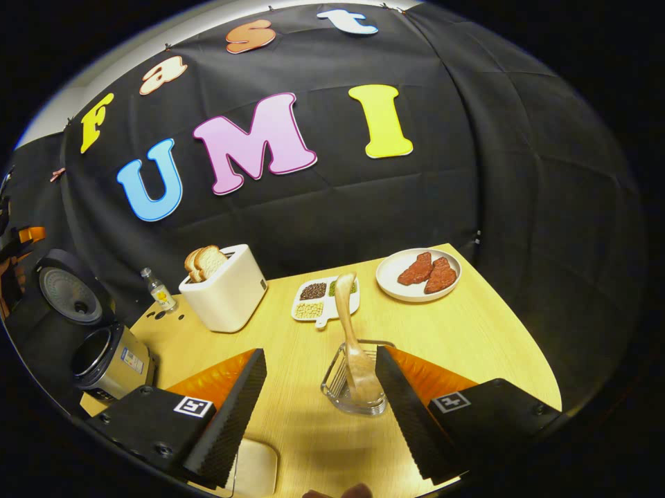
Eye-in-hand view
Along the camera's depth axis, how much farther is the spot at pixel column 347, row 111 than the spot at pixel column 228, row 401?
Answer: roughly 497 millimeters
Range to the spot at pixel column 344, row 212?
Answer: roughly 695 millimeters
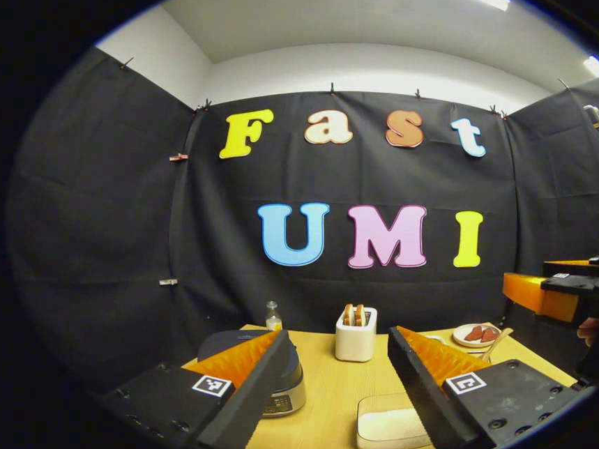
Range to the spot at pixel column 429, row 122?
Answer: roughly 930 millimeters
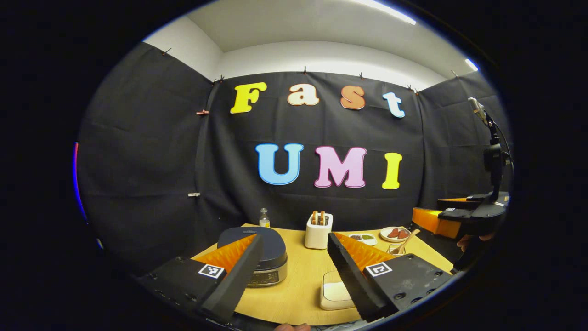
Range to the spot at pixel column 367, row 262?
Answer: roughly 75 millimeters
